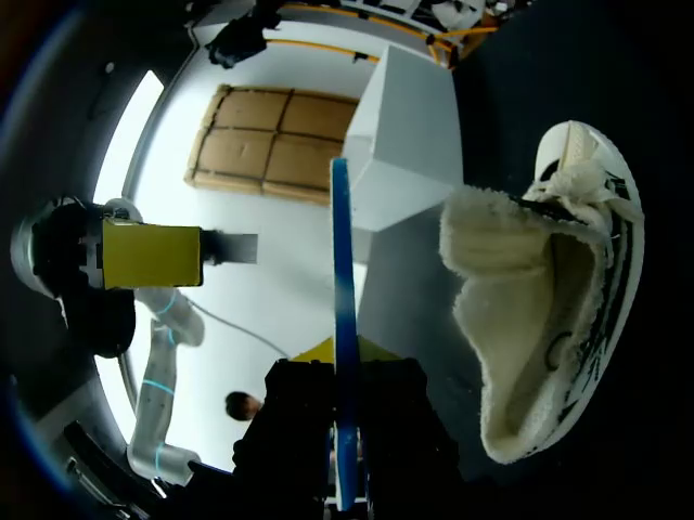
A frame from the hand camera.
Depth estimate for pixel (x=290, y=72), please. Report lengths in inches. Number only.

54.5

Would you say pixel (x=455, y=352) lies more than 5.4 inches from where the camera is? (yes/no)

Yes

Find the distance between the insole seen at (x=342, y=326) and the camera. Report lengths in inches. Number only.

3.5

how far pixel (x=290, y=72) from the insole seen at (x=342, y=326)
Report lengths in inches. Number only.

80.7

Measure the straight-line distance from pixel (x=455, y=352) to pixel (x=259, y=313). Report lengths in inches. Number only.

55.8

